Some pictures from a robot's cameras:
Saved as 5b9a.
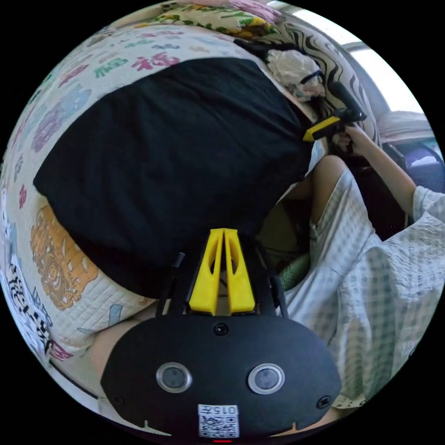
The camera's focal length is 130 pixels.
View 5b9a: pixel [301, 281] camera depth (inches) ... 10.3
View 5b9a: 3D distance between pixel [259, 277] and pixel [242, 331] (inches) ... 1.5
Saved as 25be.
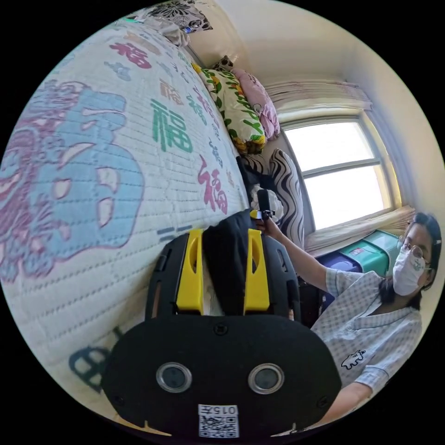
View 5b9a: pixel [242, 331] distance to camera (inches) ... 1.7
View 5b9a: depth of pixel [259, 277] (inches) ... 3.0
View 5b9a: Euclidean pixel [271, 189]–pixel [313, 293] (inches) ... 8.4
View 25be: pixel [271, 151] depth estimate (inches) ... 46.8
